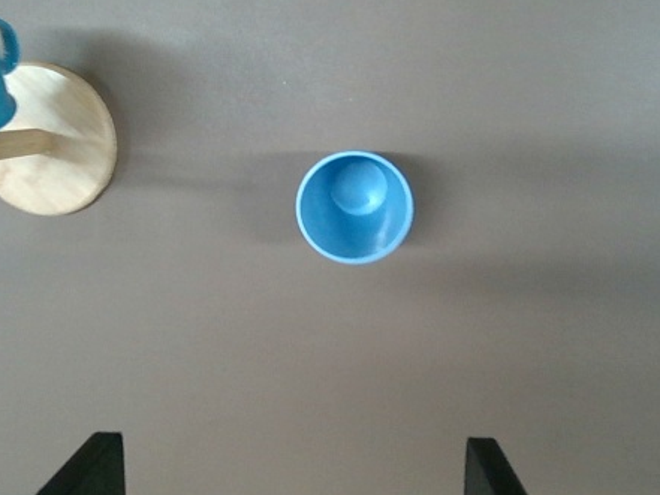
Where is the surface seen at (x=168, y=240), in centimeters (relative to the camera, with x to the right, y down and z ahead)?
(-14.5, -0.7, 52.1)

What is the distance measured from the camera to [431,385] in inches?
21.04

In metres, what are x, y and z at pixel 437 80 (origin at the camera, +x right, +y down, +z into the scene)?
(0.087, -0.136, 0.469)

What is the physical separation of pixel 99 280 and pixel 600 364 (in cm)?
46.3

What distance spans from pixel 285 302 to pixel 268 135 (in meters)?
0.15

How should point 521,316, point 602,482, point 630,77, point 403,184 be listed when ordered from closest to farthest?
point 403,184 → point 630,77 → point 521,316 → point 602,482

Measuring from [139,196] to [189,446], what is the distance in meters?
0.25

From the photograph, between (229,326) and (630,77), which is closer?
(630,77)

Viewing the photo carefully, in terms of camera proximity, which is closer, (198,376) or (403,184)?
(403,184)

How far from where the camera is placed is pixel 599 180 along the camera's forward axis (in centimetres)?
47.8

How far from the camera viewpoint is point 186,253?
0.52 metres

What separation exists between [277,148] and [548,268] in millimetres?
254

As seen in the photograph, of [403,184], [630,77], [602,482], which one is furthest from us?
[602,482]

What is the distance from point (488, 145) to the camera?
47.9 centimetres

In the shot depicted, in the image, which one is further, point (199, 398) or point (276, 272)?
point (199, 398)

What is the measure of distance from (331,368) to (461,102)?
0.26 m

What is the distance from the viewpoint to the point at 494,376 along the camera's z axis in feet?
1.73

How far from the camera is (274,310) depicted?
20.83 inches

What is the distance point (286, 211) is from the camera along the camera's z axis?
0.51 m

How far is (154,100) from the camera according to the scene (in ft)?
1.62

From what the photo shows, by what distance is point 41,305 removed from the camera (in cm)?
54.8

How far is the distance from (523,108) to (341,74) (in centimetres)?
15.0

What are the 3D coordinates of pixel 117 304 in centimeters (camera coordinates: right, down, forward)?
(-19.8, 5.3, 54.1)
